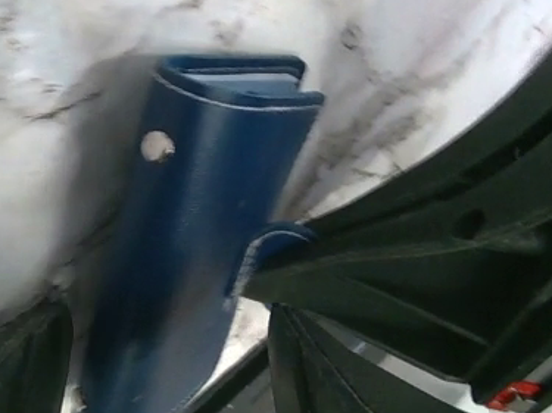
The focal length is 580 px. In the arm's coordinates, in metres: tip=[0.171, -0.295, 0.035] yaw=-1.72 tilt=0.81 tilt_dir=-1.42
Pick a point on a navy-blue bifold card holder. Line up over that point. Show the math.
Navy-blue bifold card holder: pixel (225, 124)
Spot straight below the gripper: (155, 309)
Gap right in the image ~ 0.019 m
Gap up in the image ~ 0.048 m
Image right, in the arm's axes = (cos(yaw), sin(yaw)) = (cos(-1.72), sin(-1.72)) = (-0.149, -0.989)
Image up, in the arm's axes = (-sin(yaw), cos(yaw)) = (0.989, -0.149)
Move = gap right * image right + gap up * image up = 0.019 * (-0.149, -0.989) + 0.048 * (0.989, -0.149) = (0.045, -0.026) m
Target = tip + move = (0.171, -0.295) + (0.045, -0.026) = (0.216, -0.321) m
Distance to move = sqrt(0.045**2 + (-0.026)**2) = 0.052 m
Lined up already (within 0.02 m)? 0.052 >= 0.02, so no
